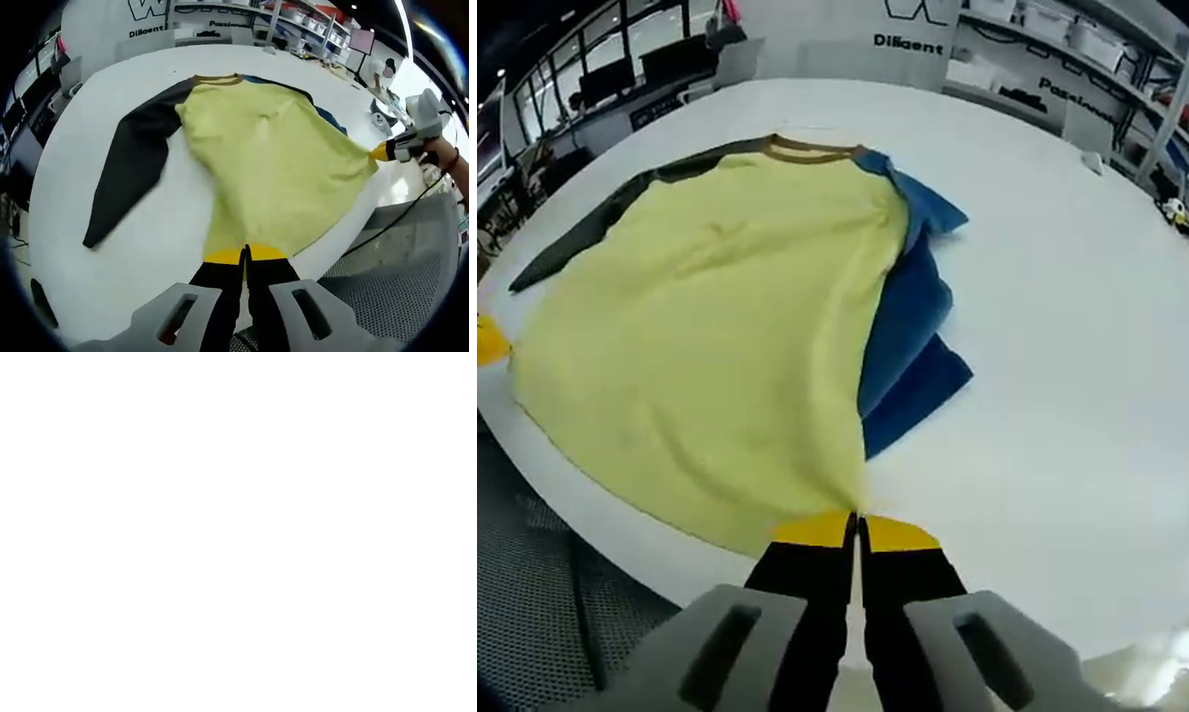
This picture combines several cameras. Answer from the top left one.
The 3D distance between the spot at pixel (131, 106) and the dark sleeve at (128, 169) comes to 19 centimeters.
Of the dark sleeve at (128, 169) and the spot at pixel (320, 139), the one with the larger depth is the spot at pixel (320, 139).
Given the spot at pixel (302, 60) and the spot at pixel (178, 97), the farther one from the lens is the spot at pixel (302, 60).
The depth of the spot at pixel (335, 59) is 262 centimeters.
